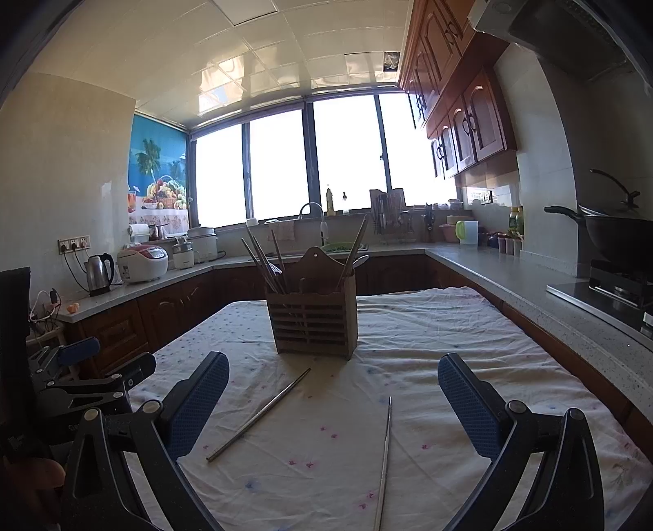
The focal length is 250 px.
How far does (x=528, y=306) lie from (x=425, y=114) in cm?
157.0

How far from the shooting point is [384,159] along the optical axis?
2.01 m

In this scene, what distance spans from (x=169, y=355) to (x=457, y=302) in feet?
2.31

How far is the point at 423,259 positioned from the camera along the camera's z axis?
1428mm

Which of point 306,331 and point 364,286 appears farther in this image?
point 364,286

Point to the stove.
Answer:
[620,287]

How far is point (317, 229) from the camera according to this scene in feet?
6.63

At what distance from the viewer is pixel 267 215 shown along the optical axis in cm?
228.7

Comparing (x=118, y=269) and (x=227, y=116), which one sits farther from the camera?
(x=227, y=116)

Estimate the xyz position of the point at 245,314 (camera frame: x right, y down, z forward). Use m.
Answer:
(-0.244, 0.097, 0.682)

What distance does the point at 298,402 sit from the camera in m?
0.30

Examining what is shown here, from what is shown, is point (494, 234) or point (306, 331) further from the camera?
point (494, 234)

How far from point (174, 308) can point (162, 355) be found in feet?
3.21

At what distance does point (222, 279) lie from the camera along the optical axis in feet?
5.42

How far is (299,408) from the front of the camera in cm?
29.1

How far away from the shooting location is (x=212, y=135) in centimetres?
216.3

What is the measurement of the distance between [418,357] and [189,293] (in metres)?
1.44

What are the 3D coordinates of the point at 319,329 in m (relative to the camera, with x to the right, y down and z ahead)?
(-0.021, 0.080, 0.412)
